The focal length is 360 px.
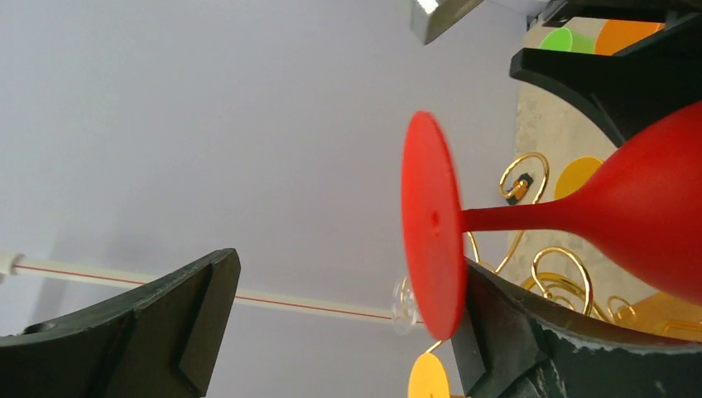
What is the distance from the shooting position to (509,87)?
86.8 cm

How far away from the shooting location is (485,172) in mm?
815

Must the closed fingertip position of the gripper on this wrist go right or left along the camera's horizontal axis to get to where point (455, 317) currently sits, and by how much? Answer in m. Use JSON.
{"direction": "right", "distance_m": 0.036}

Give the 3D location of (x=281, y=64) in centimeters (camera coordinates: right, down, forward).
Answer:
(-15.7, -28.7, 73.9)

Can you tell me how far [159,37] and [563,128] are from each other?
813 mm

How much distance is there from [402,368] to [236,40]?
0.741 meters

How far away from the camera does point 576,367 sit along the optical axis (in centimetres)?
6.0

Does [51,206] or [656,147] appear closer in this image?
[656,147]

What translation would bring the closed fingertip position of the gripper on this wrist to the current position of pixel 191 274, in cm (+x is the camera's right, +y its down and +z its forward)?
(-4.5, -0.1, -3.5)

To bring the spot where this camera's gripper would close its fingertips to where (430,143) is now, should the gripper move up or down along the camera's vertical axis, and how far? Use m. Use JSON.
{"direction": "up", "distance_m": 0.043}

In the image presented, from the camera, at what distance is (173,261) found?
0.632 metres

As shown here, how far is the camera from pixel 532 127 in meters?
0.793

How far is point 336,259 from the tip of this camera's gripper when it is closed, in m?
0.564

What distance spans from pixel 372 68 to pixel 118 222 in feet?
1.925

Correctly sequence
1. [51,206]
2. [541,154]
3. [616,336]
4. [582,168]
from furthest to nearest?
1. [541,154]
2. [51,206]
3. [582,168]
4. [616,336]

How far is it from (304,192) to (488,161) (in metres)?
0.432

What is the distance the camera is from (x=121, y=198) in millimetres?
628

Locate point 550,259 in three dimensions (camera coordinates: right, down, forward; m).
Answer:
(0.363, 0.108, 0.662)

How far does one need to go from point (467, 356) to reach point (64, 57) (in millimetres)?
835

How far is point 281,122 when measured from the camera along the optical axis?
720 mm

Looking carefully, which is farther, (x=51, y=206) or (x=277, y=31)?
(x=277, y=31)

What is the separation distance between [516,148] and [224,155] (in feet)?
2.130

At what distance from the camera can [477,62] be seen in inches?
33.75

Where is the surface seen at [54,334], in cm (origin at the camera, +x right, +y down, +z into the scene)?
(-5.5, 2.4, 6.4)

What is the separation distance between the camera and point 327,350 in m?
0.671

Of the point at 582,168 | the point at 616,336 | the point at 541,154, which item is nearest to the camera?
the point at 616,336

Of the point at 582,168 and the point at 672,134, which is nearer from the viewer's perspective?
the point at 672,134
